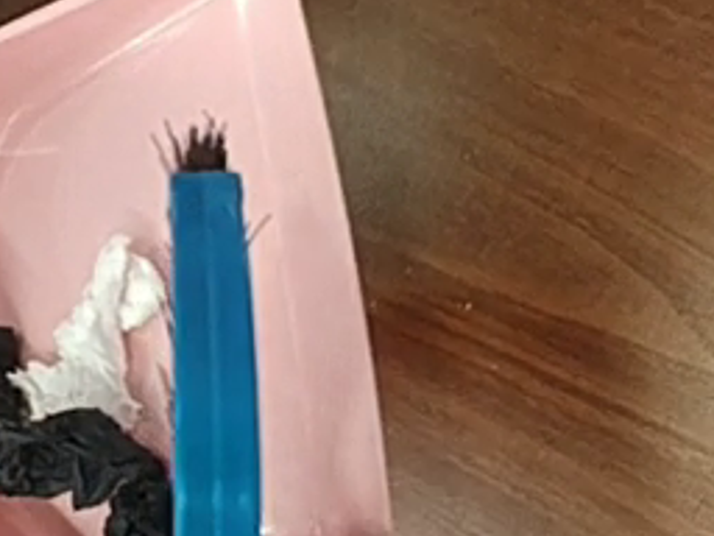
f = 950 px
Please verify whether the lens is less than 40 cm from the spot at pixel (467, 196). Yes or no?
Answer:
Yes.
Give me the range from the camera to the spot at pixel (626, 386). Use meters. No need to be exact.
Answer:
0.31
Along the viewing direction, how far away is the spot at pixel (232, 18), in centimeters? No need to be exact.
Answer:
21
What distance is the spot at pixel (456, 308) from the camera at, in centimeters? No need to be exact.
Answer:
33
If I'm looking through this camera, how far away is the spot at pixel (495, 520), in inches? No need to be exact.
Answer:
13
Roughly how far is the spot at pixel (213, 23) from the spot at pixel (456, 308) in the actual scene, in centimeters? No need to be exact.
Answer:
15
